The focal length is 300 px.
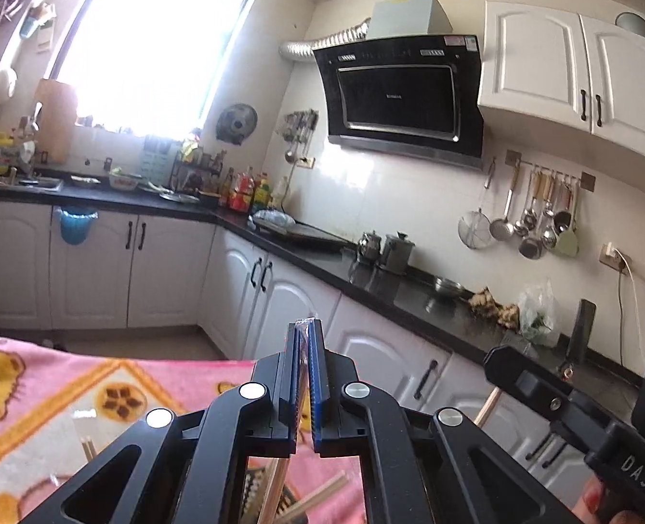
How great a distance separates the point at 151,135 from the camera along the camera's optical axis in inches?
57.39

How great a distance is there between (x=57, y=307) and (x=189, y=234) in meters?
0.755

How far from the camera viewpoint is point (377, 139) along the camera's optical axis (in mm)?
1396

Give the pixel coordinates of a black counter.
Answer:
(396,289)

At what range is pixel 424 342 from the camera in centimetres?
74.3

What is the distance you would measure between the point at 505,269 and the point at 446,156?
0.544 m

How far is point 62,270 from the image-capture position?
2.957 ft

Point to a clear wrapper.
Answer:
(269, 501)

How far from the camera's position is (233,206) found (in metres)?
1.700

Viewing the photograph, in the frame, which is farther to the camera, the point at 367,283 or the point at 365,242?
the point at 365,242

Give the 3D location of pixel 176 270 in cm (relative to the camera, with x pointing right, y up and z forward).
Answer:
(-72.0, -4.1, 134.1)

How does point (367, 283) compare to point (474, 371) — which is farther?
point (367, 283)

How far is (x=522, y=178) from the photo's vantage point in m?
1.017

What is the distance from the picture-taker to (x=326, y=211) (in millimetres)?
1701

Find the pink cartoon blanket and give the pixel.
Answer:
[34, 419]

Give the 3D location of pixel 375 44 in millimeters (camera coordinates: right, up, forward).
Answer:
(261, 978, 1065)

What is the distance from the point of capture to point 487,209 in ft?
3.682

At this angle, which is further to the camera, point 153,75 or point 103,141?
point 153,75

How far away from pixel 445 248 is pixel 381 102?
75.3 cm

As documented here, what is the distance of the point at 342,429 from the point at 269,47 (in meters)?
2.395
